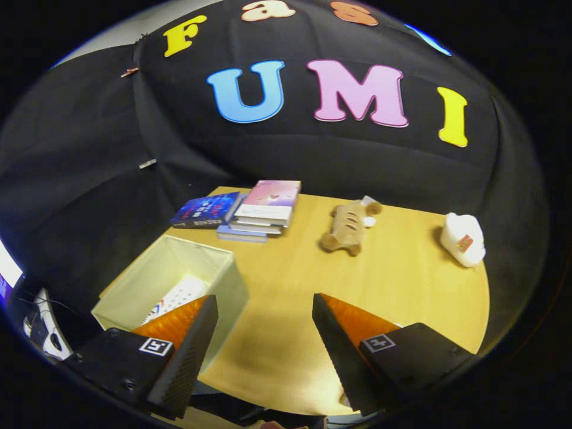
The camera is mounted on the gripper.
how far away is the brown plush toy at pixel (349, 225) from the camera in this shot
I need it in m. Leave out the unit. 0.499
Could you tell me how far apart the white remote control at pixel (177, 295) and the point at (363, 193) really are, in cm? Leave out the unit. 76.6
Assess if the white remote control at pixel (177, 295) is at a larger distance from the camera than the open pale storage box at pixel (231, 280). yes
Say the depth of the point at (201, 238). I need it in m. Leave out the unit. 0.595
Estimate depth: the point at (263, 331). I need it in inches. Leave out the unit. 12.9
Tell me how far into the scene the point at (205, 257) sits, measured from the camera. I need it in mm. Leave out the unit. 345
